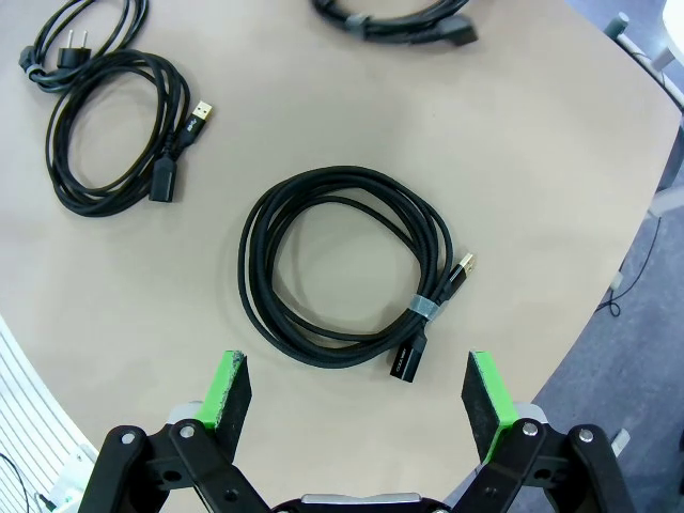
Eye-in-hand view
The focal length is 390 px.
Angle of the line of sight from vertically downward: 7 degrees
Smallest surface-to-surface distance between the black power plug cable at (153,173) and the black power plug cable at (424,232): 0.06 meters
